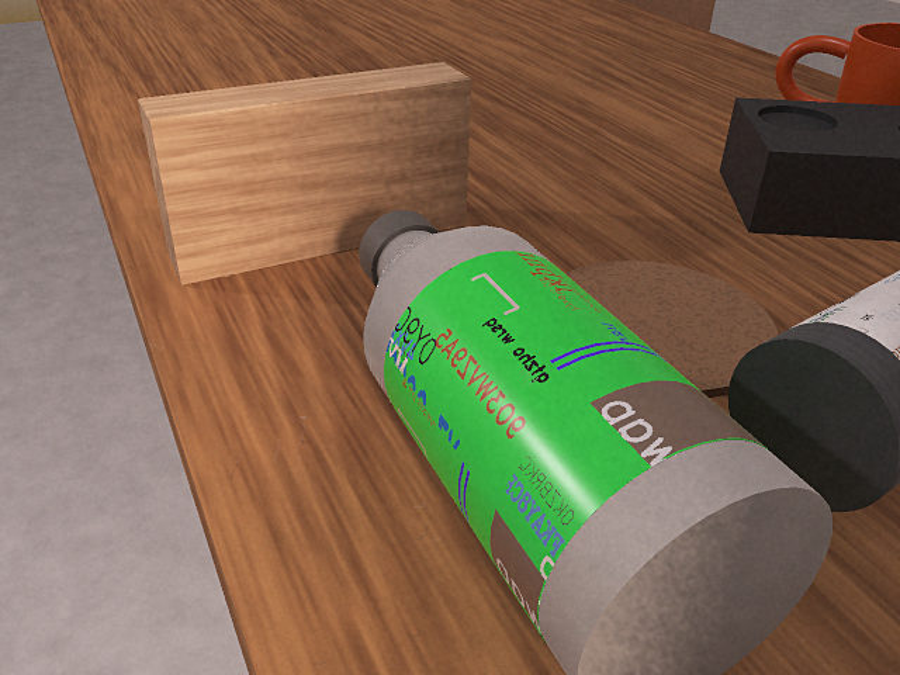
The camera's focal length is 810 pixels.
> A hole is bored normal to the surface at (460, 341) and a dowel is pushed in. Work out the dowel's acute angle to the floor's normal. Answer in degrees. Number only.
41
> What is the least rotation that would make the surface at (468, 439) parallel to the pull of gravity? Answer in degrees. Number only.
24
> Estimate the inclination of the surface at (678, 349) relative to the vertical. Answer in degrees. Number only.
90
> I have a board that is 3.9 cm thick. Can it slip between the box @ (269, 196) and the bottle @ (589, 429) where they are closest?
Yes
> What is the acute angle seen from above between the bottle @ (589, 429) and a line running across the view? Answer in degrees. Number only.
65
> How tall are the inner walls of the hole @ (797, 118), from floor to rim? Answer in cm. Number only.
0.4
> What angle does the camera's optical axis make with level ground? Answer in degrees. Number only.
34
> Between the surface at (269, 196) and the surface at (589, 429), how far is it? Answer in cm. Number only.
20.5
